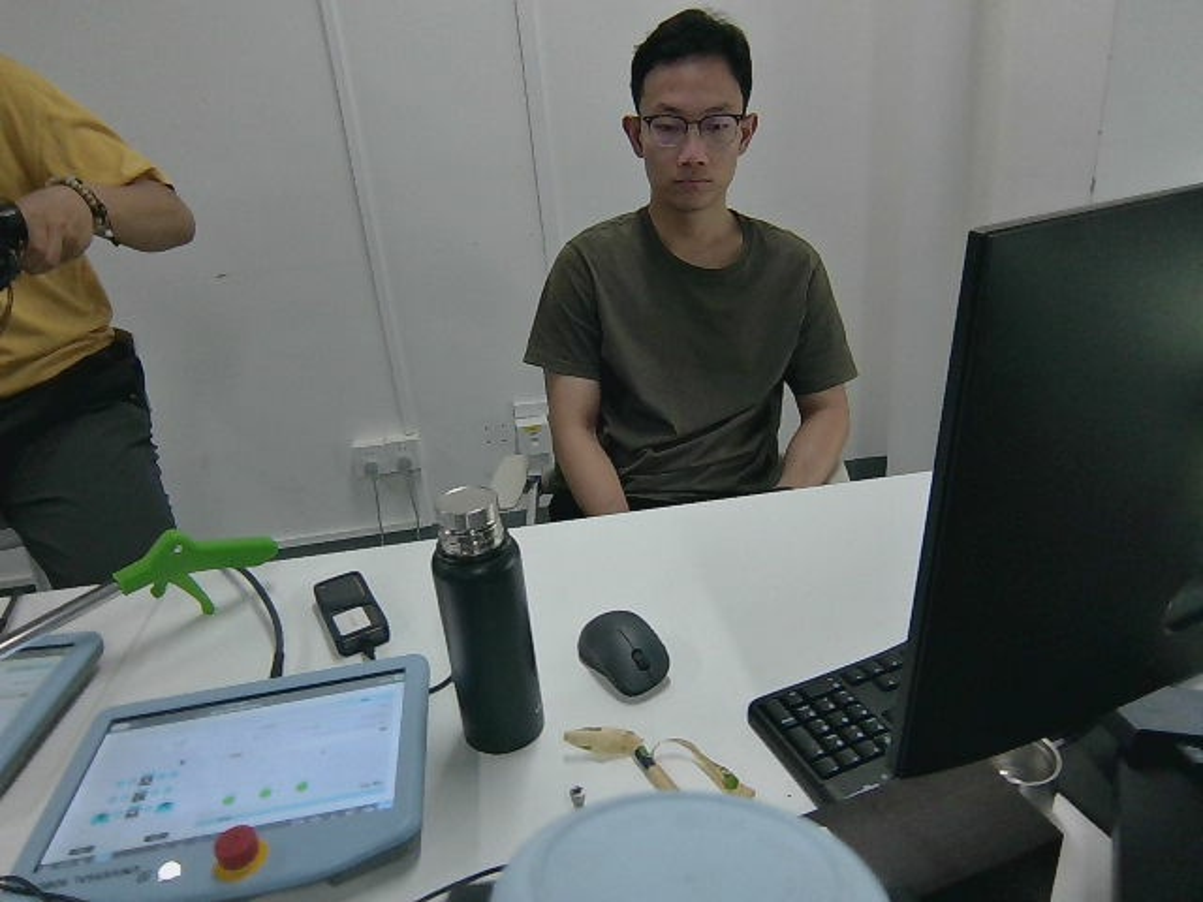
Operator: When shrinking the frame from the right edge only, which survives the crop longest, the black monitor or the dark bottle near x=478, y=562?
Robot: the dark bottle
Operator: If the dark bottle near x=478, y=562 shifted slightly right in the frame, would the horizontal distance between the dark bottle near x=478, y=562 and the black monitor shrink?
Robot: yes
